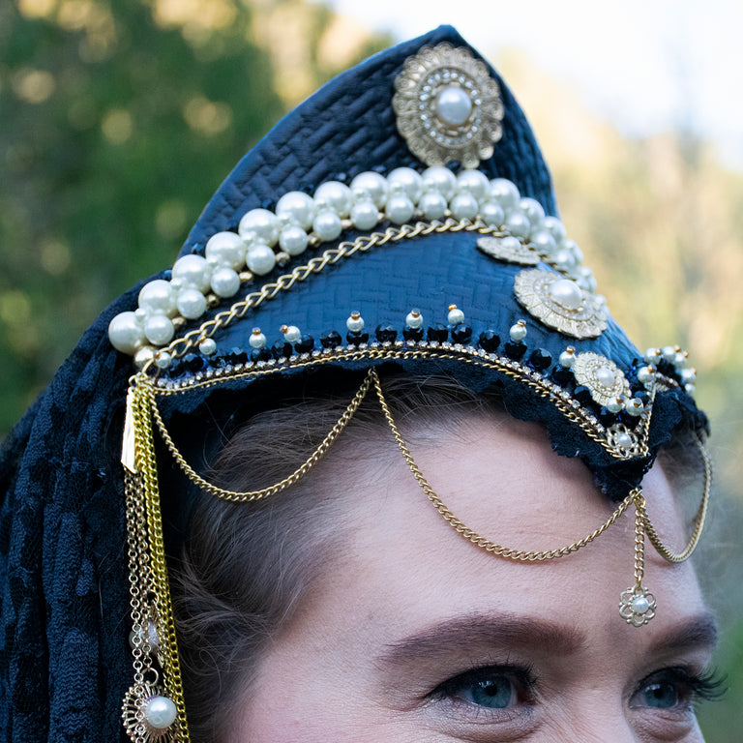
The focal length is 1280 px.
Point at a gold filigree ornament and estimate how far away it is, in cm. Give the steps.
Location: (448, 106)
Endpoints: (424, 48), (472, 166)
Span in the image = √((472 - 424)² + (166 - 48)²) = 127 px
True span ≈ 3.8 cm
Depth = focal length · true span / span in the image = 1280 · 3.8 / 127 = 38.3 cm
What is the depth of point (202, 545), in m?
0.34
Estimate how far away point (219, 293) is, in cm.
35.4
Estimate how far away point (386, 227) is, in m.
0.37
